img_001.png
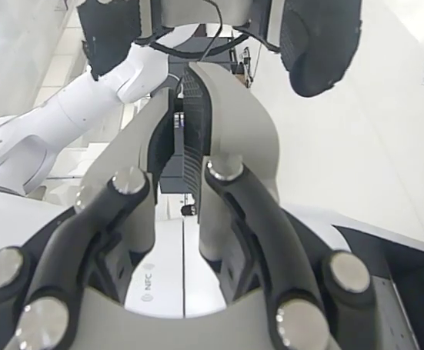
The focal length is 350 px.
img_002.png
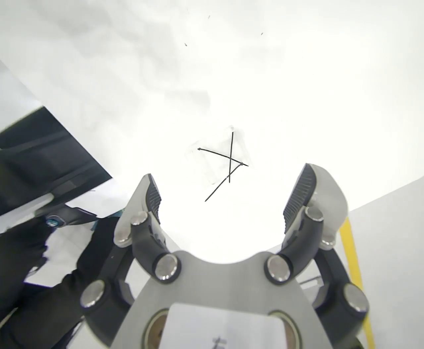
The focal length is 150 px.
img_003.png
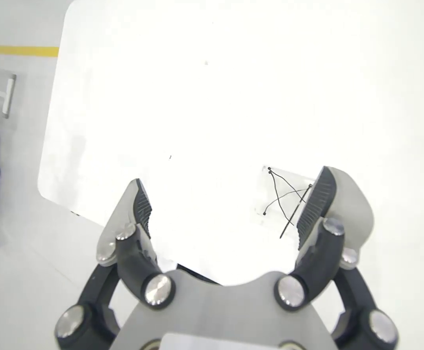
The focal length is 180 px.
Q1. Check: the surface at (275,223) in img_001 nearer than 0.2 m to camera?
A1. yes

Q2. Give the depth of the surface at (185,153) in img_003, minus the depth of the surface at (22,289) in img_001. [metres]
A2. 0.303 m

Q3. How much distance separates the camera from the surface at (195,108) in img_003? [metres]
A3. 0.357 m

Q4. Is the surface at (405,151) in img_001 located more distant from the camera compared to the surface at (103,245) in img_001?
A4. yes

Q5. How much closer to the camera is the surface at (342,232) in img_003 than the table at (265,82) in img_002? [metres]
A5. 0.165 m

